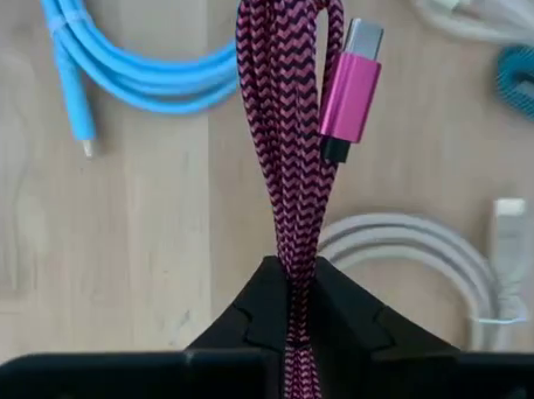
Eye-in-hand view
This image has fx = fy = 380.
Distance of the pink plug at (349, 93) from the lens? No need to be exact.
3 in

